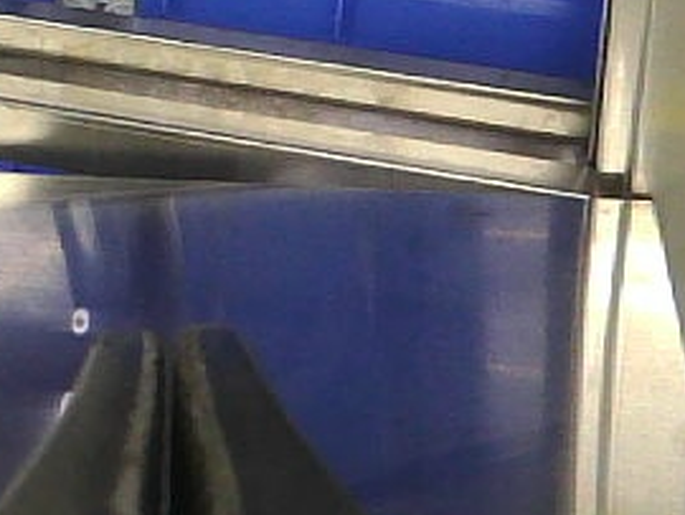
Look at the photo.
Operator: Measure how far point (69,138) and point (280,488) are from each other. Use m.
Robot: 0.606
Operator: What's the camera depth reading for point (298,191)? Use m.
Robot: 0.651
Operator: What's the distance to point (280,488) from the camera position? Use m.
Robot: 0.090
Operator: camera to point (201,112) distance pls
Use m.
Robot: 0.663
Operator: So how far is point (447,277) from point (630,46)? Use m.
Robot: 0.134
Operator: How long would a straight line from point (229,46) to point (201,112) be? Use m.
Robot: 0.041
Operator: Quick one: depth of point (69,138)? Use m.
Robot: 0.673
